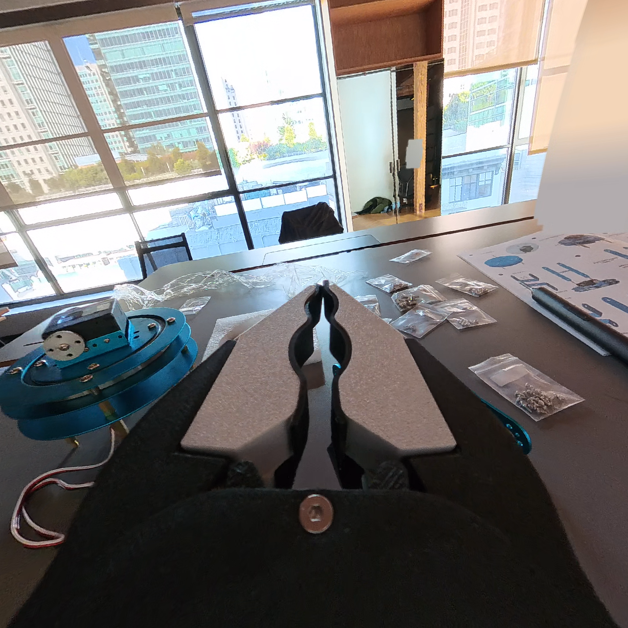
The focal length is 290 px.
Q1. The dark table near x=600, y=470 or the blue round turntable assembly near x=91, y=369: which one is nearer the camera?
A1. Looks like the dark table.

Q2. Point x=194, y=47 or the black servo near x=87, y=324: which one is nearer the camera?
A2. Looks like the black servo near x=87, y=324.

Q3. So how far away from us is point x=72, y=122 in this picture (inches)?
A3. Estimated at 118.7 in.

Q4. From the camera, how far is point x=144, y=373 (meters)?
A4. That's 0.196 m.

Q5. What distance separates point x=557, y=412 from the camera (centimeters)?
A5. Somewhere near 18.8 cm.

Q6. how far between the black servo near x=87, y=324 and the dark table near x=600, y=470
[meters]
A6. They're about 0.317 m apart.

